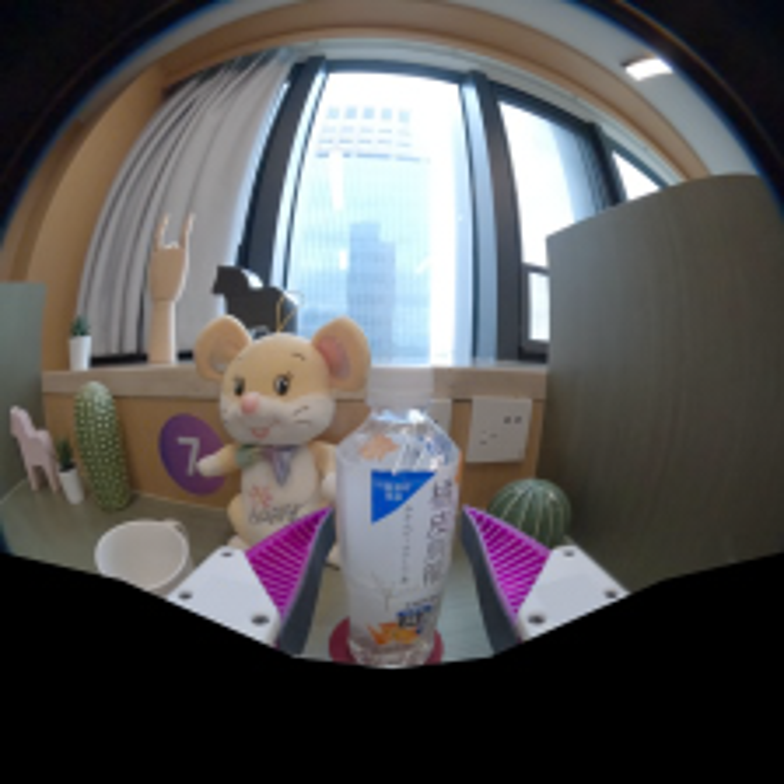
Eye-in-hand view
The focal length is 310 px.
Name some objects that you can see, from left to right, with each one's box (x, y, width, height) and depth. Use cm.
wooden hand model: [147, 214, 45, 150], 38.6 cm
plush mouse toy: [192, 315, 179, 235], 26.2 cm
black horse figurine: [214, 266, 84, 74], 39.3 cm
clear plastic bottle: [336, 368, 122, 300], 12.3 cm
white wall socket: [427, 399, 25, 35], 37.5 cm
white wall socket: [466, 396, 66, 66], 39.5 cm
round green cactus: [486, 480, 84, 70], 27.4 cm

